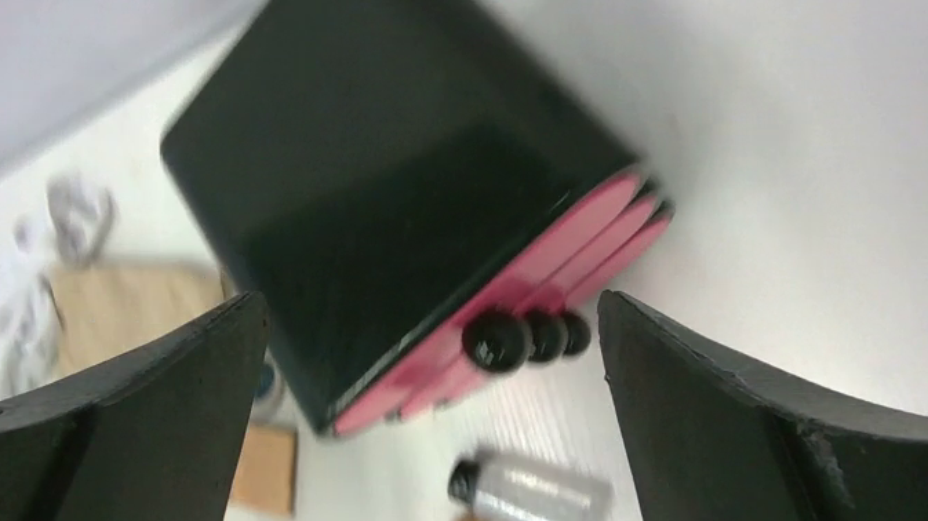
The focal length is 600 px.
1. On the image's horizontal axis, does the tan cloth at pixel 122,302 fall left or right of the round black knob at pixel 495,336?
left
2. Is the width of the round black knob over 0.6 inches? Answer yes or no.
yes
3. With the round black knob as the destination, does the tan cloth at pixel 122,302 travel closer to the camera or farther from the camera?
closer
